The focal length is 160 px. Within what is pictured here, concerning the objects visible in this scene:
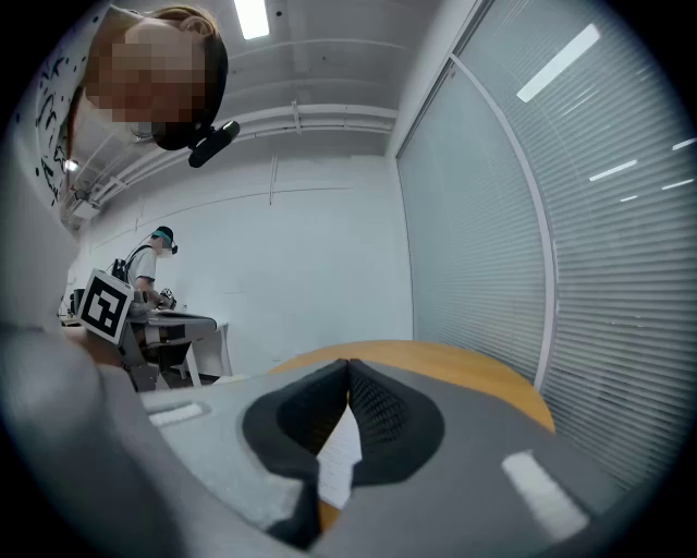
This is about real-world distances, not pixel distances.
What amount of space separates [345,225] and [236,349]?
186.3 cm

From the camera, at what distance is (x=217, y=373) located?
1493mm

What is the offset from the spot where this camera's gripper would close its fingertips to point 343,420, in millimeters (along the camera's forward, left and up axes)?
(248, 8, -324)

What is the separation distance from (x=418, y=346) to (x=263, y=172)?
2.393 metres

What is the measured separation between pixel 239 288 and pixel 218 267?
37.3cm

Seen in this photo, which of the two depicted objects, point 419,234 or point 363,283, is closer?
point 419,234

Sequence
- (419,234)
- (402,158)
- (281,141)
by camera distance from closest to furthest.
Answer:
(419,234) < (402,158) < (281,141)

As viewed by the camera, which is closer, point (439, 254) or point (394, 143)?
point (439, 254)

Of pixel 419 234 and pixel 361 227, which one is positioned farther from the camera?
pixel 361 227

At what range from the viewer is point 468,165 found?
26.49 inches

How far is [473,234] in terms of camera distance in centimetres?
73.9

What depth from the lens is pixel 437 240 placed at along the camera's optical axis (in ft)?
3.498

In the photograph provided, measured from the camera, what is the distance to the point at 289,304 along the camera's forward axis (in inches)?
64.65

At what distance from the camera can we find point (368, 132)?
189.2cm

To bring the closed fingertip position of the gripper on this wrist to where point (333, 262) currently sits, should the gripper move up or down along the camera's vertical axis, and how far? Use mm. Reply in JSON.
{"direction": "up", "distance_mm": 217}

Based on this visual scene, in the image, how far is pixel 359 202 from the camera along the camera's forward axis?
1.780m

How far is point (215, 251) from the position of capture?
1.590 metres

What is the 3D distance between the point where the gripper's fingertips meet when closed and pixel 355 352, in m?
0.804

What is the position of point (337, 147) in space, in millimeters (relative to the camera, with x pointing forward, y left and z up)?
(1820, 159, 1708)

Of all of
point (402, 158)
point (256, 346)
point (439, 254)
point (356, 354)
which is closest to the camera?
point (356, 354)

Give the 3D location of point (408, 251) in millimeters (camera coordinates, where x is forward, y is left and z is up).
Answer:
(1503, -570, 254)

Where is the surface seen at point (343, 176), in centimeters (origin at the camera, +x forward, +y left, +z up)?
(179.4, 6.8, 122.8)

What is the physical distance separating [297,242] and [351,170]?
111.0 cm

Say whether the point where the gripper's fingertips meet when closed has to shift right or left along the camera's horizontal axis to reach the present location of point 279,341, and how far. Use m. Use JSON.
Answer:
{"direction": "left", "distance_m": 0.740}

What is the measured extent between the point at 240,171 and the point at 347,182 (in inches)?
55.90

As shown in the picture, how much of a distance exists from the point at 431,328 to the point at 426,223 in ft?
2.670

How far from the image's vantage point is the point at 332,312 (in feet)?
5.487
